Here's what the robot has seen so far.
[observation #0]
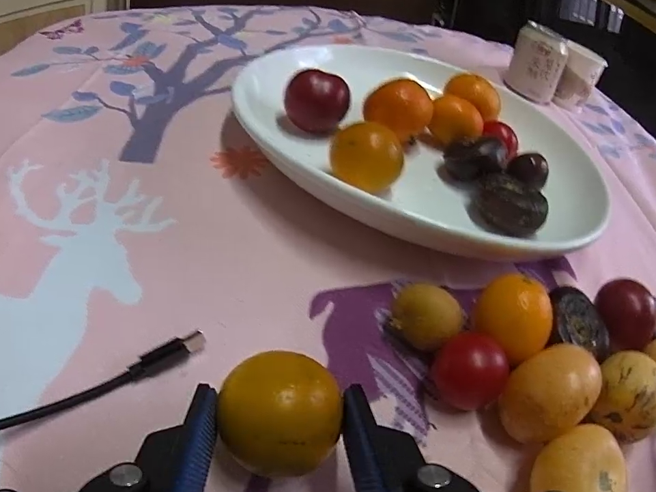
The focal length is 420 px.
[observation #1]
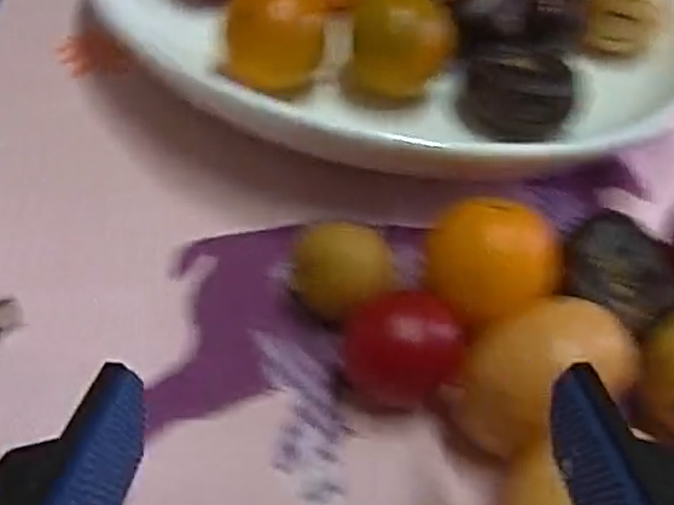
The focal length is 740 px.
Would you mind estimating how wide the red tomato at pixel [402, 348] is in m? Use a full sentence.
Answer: For the red tomato at pixel [402, 348], the width is 0.03 metres.
